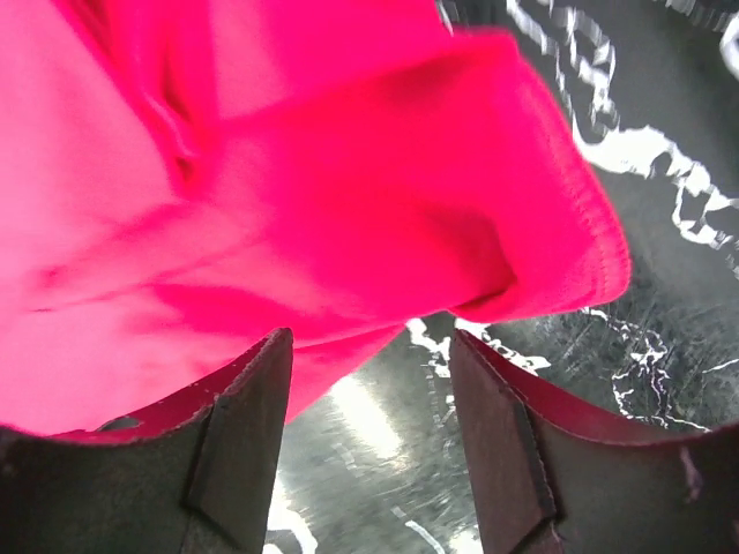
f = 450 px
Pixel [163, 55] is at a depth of 16.2 cm.
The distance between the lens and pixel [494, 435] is 9.7 cm.
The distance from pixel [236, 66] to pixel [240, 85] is 0.7 cm.
